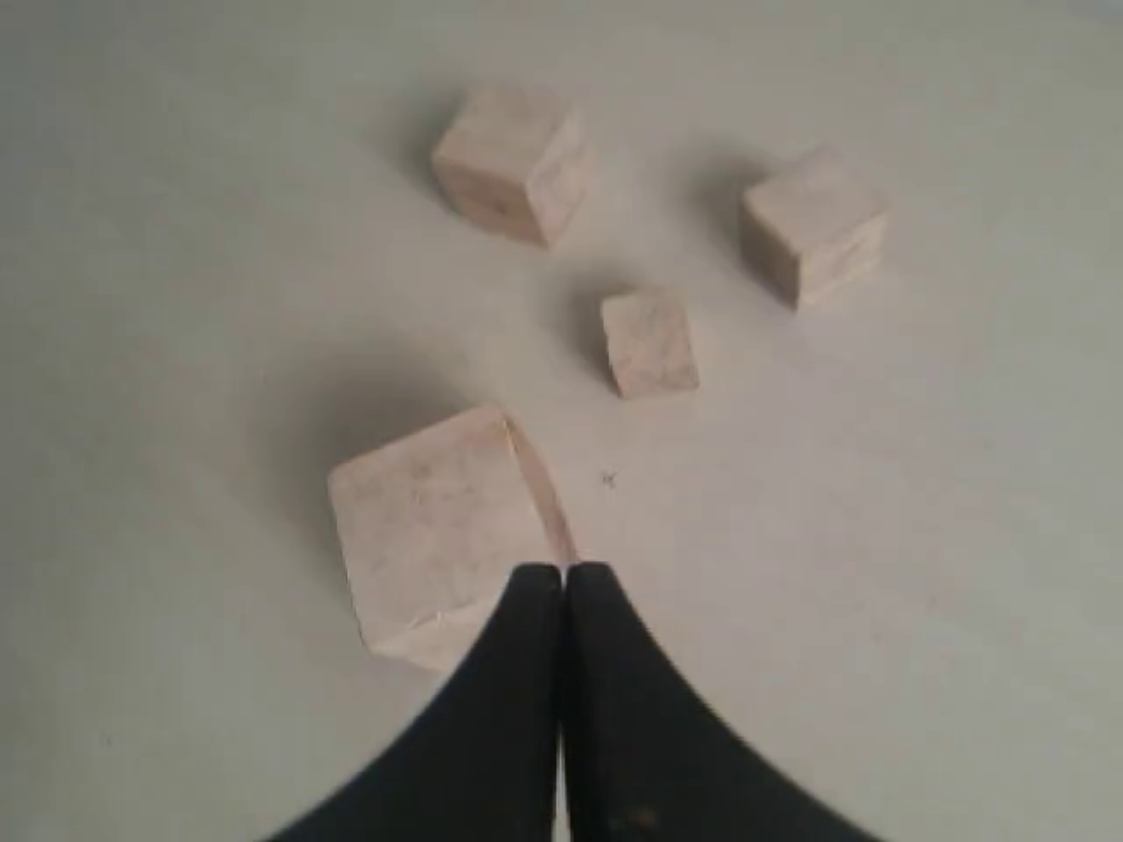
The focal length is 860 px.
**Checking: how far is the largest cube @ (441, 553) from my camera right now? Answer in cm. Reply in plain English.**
The distance from the camera to the largest cube @ (441, 553) is 32.7 cm.

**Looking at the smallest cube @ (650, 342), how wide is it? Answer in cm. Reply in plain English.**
The smallest cube @ (650, 342) measures 4.0 cm across.

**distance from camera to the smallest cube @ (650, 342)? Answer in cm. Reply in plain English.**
Along the camera's viewing axis, the smallest cube @ (650, 342) is 40.2 cm out.

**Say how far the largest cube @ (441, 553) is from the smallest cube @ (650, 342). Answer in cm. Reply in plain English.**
distance from the largest cube @ (441, 553) to the smallest cube @ (650, 342) is roughly 14.2 cm

